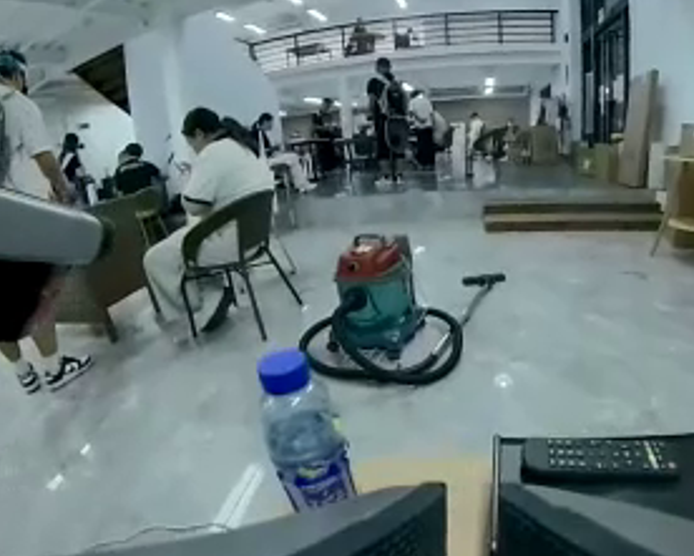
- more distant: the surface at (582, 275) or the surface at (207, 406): The surface at (582, 275)
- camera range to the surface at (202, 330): 208 cm
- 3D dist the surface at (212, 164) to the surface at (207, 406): 99 cm
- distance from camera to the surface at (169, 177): 492 cm
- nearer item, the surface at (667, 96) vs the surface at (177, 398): The surface at (177, 398)
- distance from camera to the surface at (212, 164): 167 cm
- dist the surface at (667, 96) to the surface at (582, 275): 261 cm
